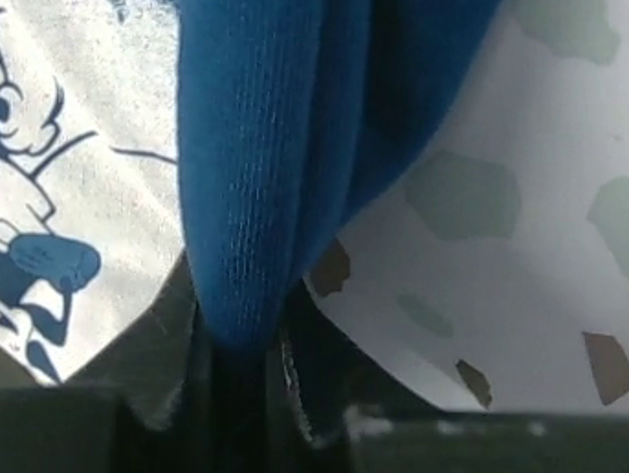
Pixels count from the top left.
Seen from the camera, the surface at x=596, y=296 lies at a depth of 10.3 centimeters.
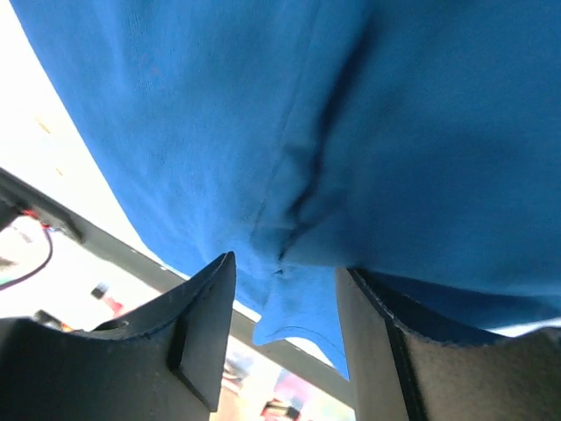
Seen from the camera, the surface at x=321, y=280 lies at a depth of 17.7 centimeters.
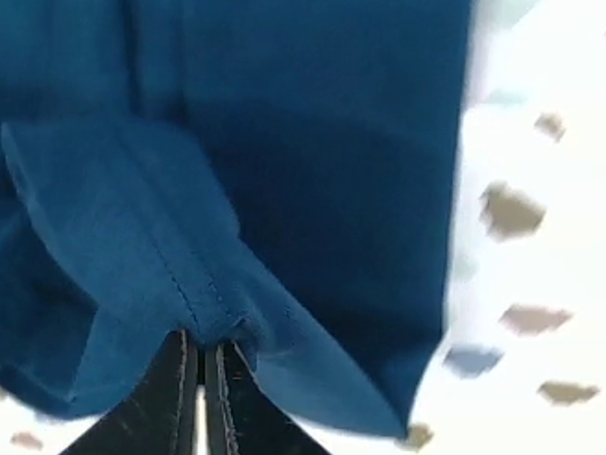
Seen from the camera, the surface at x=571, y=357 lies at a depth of 24.8 centimeters.
